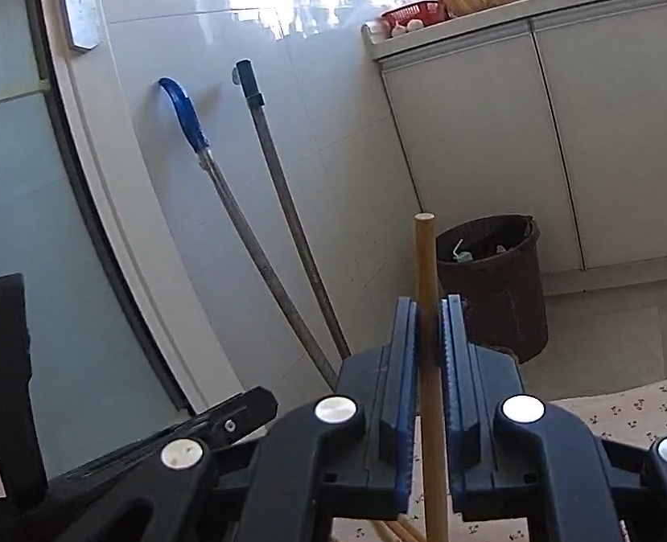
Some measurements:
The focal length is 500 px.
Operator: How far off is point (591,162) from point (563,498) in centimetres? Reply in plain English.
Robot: Looks like 116.2 centimeters.
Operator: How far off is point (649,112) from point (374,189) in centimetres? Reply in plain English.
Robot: Looks like 66.8 centimeters.
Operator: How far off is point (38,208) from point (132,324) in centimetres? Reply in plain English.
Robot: Looks like 15.1 centimeters.
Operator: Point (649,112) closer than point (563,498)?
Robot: No
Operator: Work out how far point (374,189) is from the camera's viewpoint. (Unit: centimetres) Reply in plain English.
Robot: About 113.1 centimeters.
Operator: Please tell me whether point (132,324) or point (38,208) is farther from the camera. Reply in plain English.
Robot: It's point (132,324).
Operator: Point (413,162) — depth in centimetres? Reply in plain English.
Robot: Close to 126.4 centimeters.
